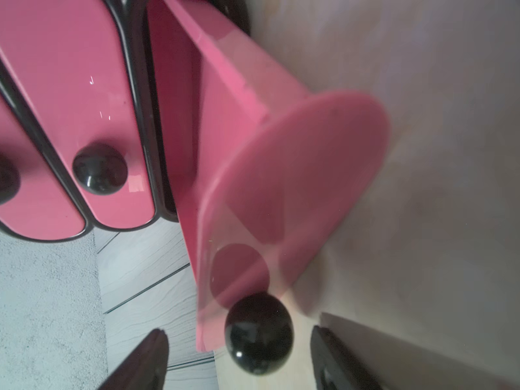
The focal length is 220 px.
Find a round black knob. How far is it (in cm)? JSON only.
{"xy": [259, 334], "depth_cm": 8.0}
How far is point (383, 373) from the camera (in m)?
0.067
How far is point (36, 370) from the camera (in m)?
0.432
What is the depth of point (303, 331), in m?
0.109
